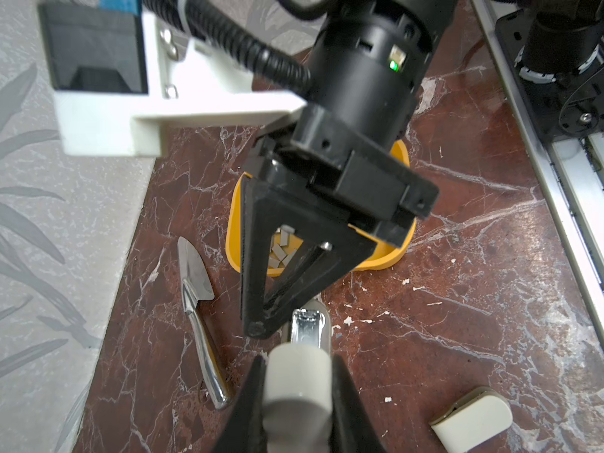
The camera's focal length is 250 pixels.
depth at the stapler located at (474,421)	20.9 cm.
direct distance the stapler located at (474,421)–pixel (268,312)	20.4 cm.
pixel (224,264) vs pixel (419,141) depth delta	7.2 cm.
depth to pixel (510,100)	32.1 cm.
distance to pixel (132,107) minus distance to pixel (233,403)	-24.2 cm.
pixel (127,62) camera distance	8.5 cm.
